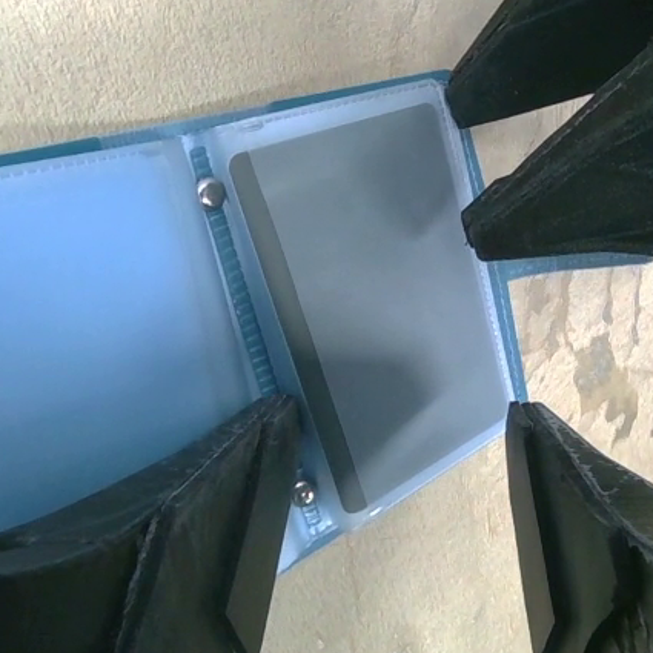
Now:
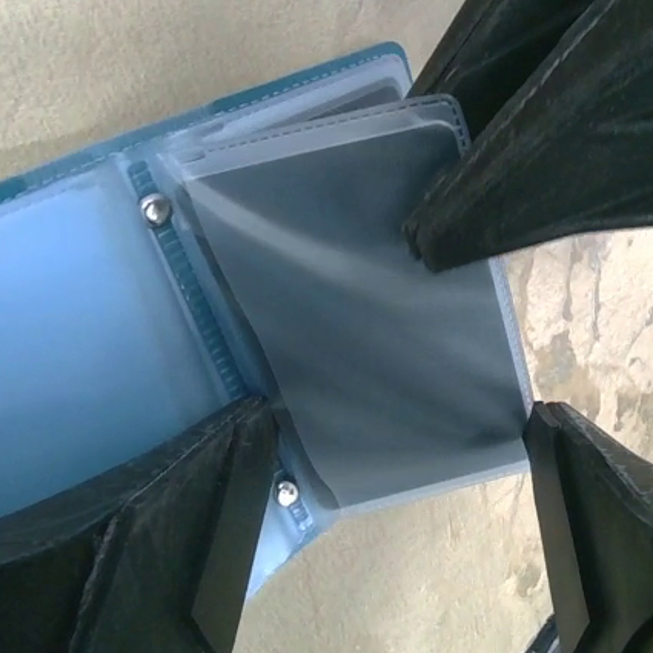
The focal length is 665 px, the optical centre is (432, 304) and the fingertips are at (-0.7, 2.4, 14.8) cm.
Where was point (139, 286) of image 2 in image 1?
[190, 266]
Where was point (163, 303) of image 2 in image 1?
[209, 287]
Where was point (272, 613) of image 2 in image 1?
[316, 596]
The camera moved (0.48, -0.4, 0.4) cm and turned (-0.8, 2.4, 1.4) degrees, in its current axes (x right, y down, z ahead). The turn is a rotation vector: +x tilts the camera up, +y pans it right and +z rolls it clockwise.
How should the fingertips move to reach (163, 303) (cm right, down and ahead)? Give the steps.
Match in image 1: (209, 287)
Lens distortion: small
With the camera's turn undone = (209, 287) rotated by (0.8, -2.4, -1.4) degrees = (177, 283)
Parallax in y = 283 - 303 = -20 px
Pixels from centre = 283 - 304 = -21 px
Depth = (focal length * move down - pixels from centre * move ahead) / parallax = (665 * (-0.4) - (-21) * 0.4) / (-20) = (-266 - (-8.4)) / (-20) = -257.6 / (-20) = 12.9 cm
Right of the camera = (x - centre x) * depth / focal length = (163 - 432) * 12.9 / 665 = -5.2 cm
Down from the camera = (y - centre y) * depth / focal length = (303 - 304) * 12.9 / 665 = 0.0 cm
Offset = (right, down, depth) - fingertips = (-5.2, 0.0, 12.9) - (-0.7, 2.4, 14.8) = (-4.5, -2.4, -1.9) cm
Is that point where the fingertips would close? no
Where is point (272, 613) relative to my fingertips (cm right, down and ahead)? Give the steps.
Match in image 1: (316, 596)
Lens distortion: small
With the camera's turn undone = (316, 596) rotated by (0.8, -2.4, -1.4) degrees = (295, 590)
Parallax in x = 295 - 272 = 23 px
Pixels from centre = 295 - 432 = -137 px
Depth = (focal length * move right - pixels from centre * move ahead) / parallax = (665 * 0.48 - (-137) * 0.4) / 23 = (319.2 - (-54.8)) / 23 = 374 / 23 = 16.3 cm
Right of the camera = (x - centre x) * depth / focal length = (272 - 432) * 16.3 / 665 = -3.9 cm
Down from the camera = (y - centre y) * depth / focal length = (613 - 304) * 16.3 / 665 = 7.6 cm
Offset = (right, down, depth) - fingertips = (-3.9, 7.6, 16.3) - (-0.7, 2.4, 14.8) = (-3.2, 5.2, 1.5) cm
Is that point where the fingertips would close? no
